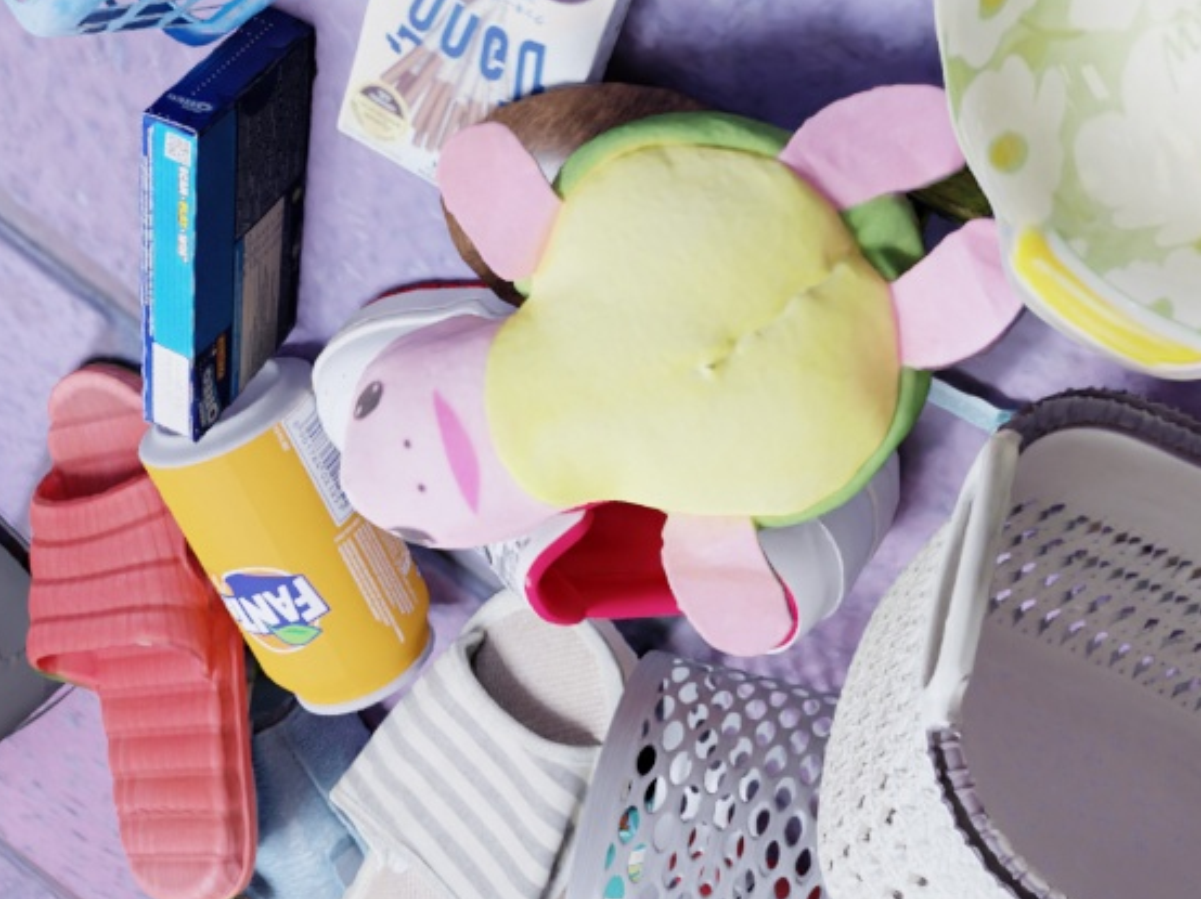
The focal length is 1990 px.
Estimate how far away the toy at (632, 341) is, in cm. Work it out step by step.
Edges: (332, 337), (1000, 337)
Real span across the line of sight ~ 21.1 cm
Span in the image = 1000 - 332 = 668 px
Depth = focal length * real span / span in the image = 1990 * 21.1 / 668 = 62.9 cm
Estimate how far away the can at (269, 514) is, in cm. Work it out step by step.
Edges: (226, 413), (383, 701)
Real span across the line of sight ~ 13.9 cm
Span in the image = sqrt((383 - 226)**2 + (701 - 413)**2) = 328 px
Depth = focal length * real span / span in the image = 1990 * 13.9 / 328 = 84.3 cm
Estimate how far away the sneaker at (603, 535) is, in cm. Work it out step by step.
Edges: (311, 366), (847, 595)
Real span across the line of sight ~ 21.4 cm
Span in the image = sqrt((847 - 311)**2 + (595 - 366)**2) = 583 px
Depth = focal length * real span / span in the image = 1990 * 21.4 / 583 = 73.0 cm
